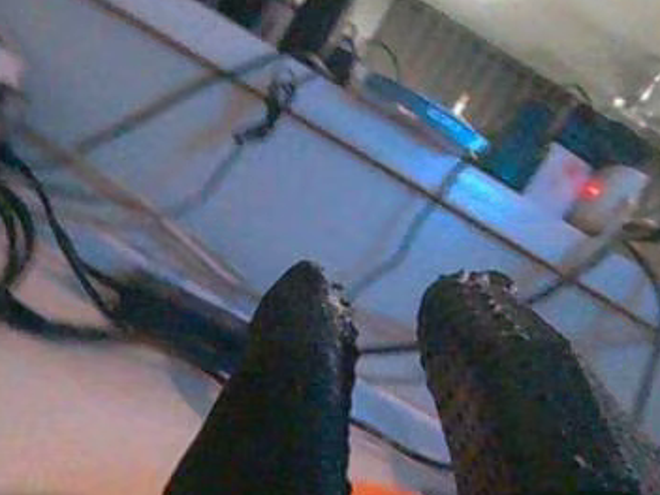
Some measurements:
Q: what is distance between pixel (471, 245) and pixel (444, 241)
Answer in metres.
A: approximately 0.023 metres
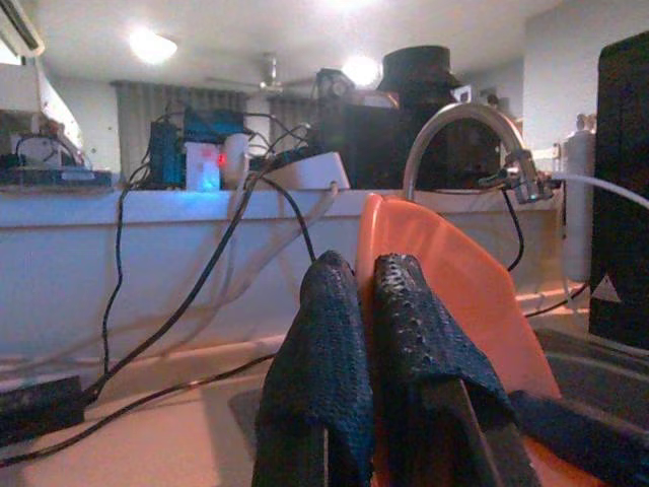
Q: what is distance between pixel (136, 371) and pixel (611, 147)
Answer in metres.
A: approximately 0.734 metres
